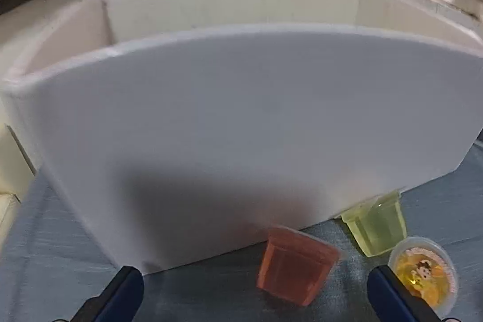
Sweeping a vertical line from the image's left edge toward its right, would it reach the green jelly cup at 376,228 before the tipped red jelly cup at 294,268?
no

As the camera sees it, on which side, right or left, is the tipped red jelly cup at 294,268 free to be touched without a sideways swipe also catching the small orange cup at 425,273?
left

To get the green jelly cup at 376,228 centred in the shot as soon as possible, should the camera turn left or right?
right

